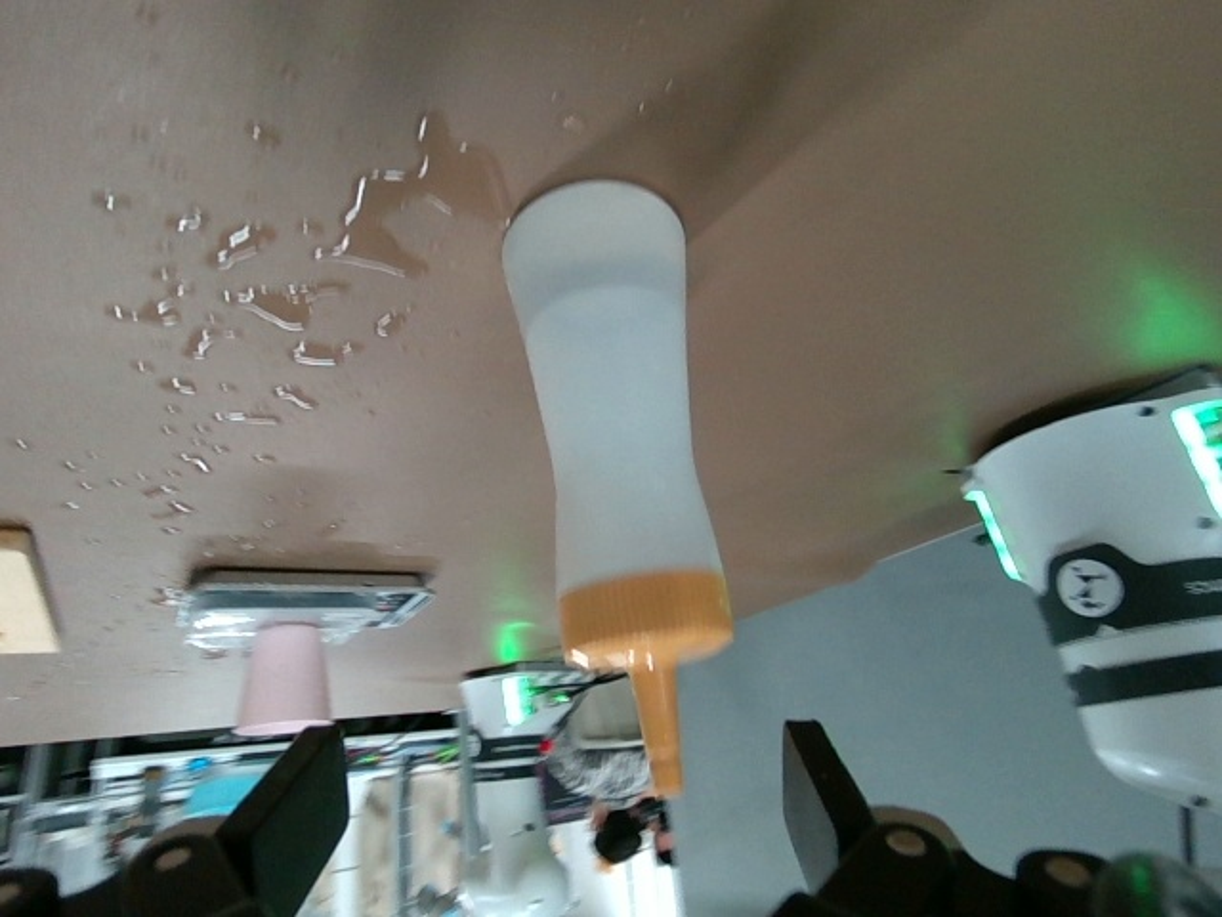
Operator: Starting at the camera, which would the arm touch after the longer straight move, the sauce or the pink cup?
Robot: the pink cup
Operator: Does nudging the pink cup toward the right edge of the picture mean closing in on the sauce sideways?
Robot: yes
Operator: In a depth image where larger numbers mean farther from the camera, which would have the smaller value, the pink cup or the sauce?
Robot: the sauce
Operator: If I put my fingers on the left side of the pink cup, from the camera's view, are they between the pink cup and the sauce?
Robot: no
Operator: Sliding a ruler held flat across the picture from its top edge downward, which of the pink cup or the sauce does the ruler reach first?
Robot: the sauce
